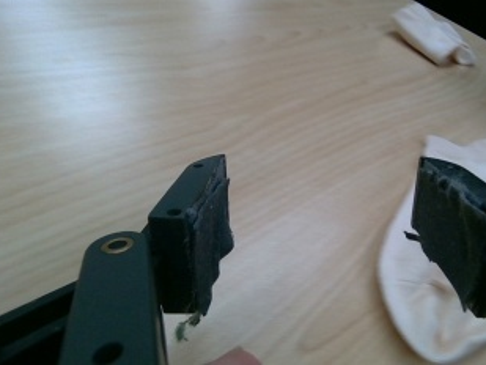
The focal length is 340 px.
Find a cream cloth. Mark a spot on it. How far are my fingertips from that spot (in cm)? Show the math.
Where the fingertips would meet: at (317, 199), depth ≈ 11.4 cm
Cream cloth: at (430, 33), depth ≈ 39.3 cm
Ahead = object depth - fingertip depth = 39.3 - 11.4 = 27.9 cm
Right of the fingertips ≈ 15.5 cm
Down from the fingertips ≈ -17.3 cm
Straight-line distance = sqrt(ahead^2 + right^2 + down^2) = sqrt(27.9^2 + 15.5^2 + (-17.3)^2) = 36.3 cm
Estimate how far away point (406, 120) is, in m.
0.28
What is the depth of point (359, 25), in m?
0.41
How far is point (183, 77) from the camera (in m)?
0.24
